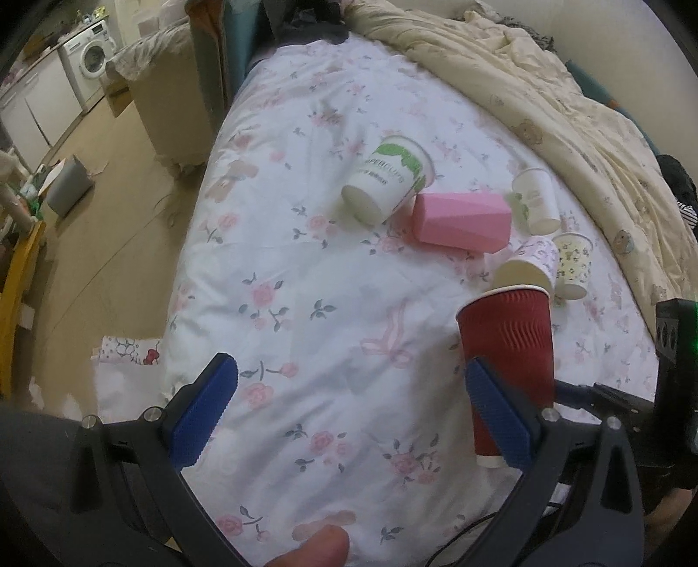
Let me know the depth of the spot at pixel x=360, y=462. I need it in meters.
Estimated at 0.173 m.
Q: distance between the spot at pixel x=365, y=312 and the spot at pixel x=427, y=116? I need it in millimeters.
Best guess: 367 mm.
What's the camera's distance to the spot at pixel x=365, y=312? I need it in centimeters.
Estimated at 23.0 cm.
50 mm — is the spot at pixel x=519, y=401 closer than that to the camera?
no
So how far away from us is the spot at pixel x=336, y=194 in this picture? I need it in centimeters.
It's roughly 28.0 cm from the lens.
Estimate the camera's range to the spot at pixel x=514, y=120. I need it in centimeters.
Maybe 39.7 cm.
